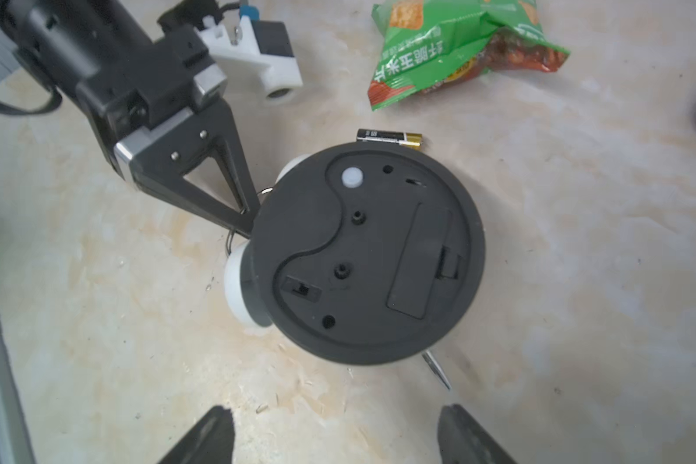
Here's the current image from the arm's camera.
What's the spacing between the jaw tips and the green snack packet at pixel 461,28? A rough figure will do. Don't use digits. twenty-one centimetres
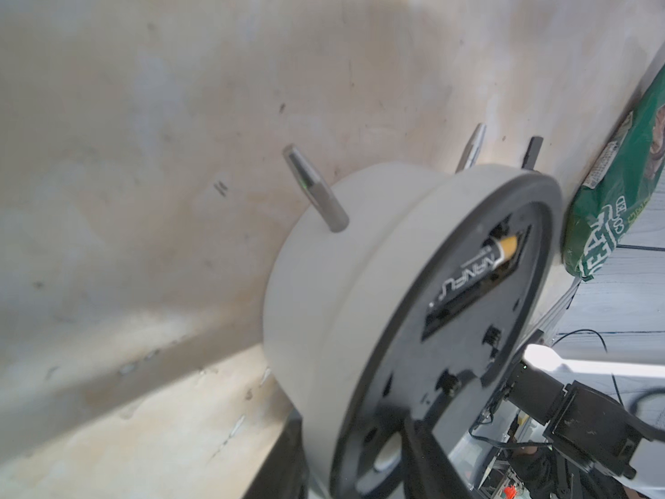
What's the spacing between the jaw tips and the green snack bag at pixel 617,189? A rough figure will do. Don't use digits. thirty-seven centimetres
